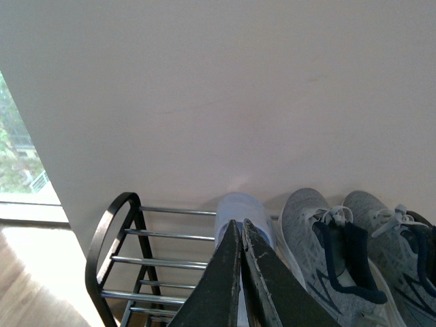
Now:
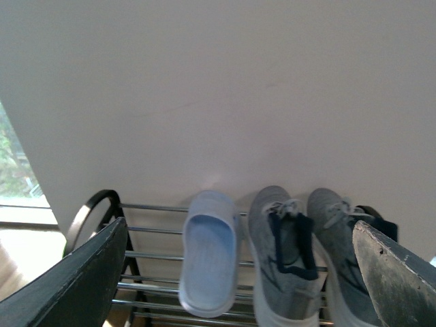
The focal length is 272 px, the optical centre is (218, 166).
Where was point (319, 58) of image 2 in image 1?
[330, 54]
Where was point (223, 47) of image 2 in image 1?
[223, 40]
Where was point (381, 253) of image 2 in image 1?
on the gripper
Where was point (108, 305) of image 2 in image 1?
on the gripper
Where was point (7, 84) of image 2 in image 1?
out of view
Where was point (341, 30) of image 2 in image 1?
[357, 23]
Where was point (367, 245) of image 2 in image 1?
on the gripper
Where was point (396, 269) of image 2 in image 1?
on the gripper
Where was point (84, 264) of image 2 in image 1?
on the gripper
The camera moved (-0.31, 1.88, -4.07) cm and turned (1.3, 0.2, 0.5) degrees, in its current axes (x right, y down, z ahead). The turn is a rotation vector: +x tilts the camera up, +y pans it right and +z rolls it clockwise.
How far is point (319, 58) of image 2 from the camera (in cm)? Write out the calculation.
In image 1: (330, 54)
Lens distortion: small
Without the rotation = (330, 54) rotated by (-1.3, -0.2, -0.5) degrees = (327, 60)
Shift in x = 327 − 319 = 8 px, too small to triangulate
Depth ≈ 42.9 cm
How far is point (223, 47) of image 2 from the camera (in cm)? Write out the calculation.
In image 1: (223, 40)
Lens distortion: small
Without the rotation = (223, 40) rotated by (-1.3, -0.2, -0.5) degrees = (221, 47)
Shift in x = 221 − 223 = -2 px, too small to triangulate
Depth ≈ 43.1 cm
